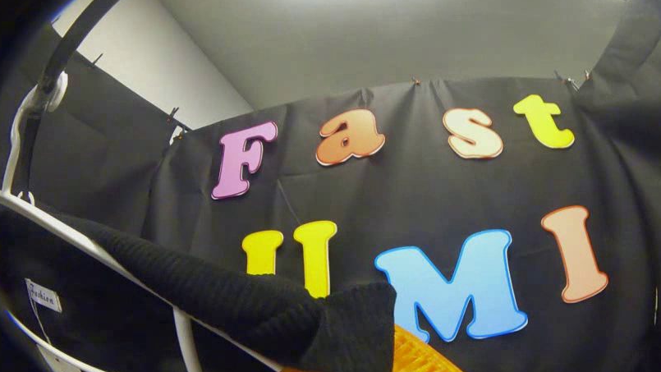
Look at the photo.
Operator: I'd like the distance from the camera to pixel (204,339). Spell it out.
Robot: Thirteen centimetres
Operator: Has pixel (336,155) got more than 100 centimetres of space between it and the camera? (yes/no)
Robot: No
Operator: distance from pixel (264,36) to pixel (288,213)? Spell it out.
Robot: One hundred seventy-six centimetres
